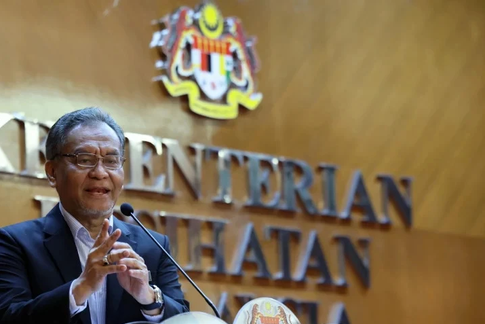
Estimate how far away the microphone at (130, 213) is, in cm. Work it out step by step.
Edge pixels: (121, 204), (218, 311)
True size across the line of sight ≈ 40.6 cm
Apparent size = √((218 − 121)² + (311 − 204)²) = 144 px
Focal length ≈ 1750 px
Depth = focal length × true size ÷ apparent size = 1750 × 40.6 ÷ 144 = 493.4 cm
